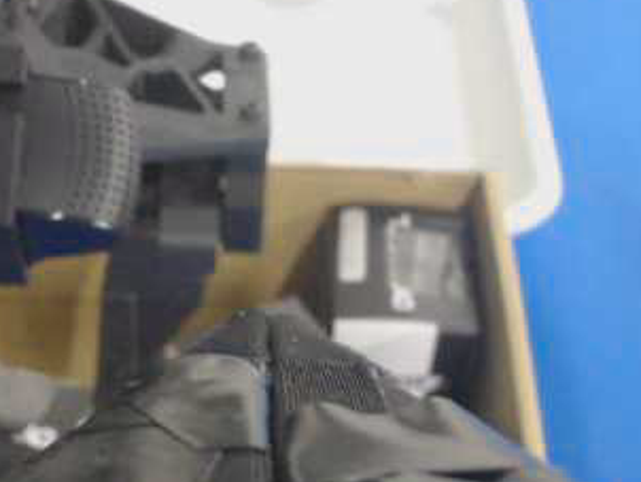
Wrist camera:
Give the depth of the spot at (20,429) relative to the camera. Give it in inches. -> 14.2 in
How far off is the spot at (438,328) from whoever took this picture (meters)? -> 0.401 m
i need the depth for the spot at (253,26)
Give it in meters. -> 0.614 m
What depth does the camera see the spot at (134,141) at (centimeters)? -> 26.4 cm
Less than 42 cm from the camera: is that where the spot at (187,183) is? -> Yes
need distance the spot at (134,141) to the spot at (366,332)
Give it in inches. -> 6.0 in
